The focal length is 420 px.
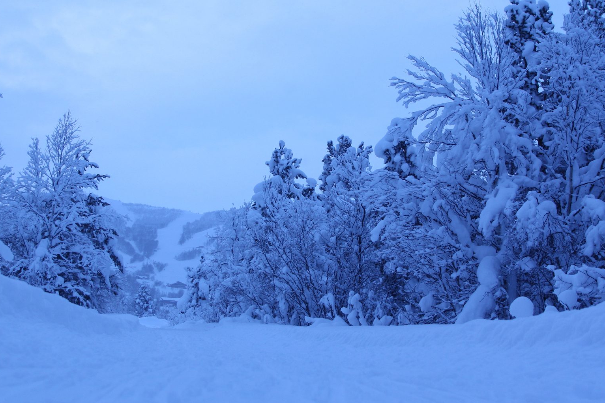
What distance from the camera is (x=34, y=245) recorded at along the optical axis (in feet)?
60.8

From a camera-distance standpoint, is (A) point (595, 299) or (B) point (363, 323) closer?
(A) point (595, 299)

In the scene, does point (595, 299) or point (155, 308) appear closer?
point (595, 299)

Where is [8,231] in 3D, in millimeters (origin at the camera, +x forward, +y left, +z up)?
(19888, 14274, -1478)

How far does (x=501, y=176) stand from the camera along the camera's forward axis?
37.8 ft

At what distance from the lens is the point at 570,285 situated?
8.19 m

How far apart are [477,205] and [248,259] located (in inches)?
594

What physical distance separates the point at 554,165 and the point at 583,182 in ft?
5.69

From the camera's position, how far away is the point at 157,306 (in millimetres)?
73861

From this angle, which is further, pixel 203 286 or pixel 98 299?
pixel 203 286

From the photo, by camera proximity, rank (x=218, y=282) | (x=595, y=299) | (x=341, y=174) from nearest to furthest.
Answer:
(x=595, y=299)
(x=341, y=174)
(x=218, y=282)

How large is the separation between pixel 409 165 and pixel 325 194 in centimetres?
585

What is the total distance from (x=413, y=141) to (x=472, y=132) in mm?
1714

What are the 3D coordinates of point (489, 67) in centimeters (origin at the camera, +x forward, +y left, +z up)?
(1288, -565, 406)

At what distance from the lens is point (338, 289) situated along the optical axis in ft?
60.5

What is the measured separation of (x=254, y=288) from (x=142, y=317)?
1590 inches

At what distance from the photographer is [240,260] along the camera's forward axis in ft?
85.1

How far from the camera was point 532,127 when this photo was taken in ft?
39.2

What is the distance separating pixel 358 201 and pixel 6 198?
1711 centimetres

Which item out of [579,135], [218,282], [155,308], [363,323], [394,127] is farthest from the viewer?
[155,308]

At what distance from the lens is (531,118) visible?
11851 mm

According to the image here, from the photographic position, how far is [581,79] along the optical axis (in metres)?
10.1

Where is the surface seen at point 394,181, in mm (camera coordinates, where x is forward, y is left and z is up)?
(13019, -2829, 617)
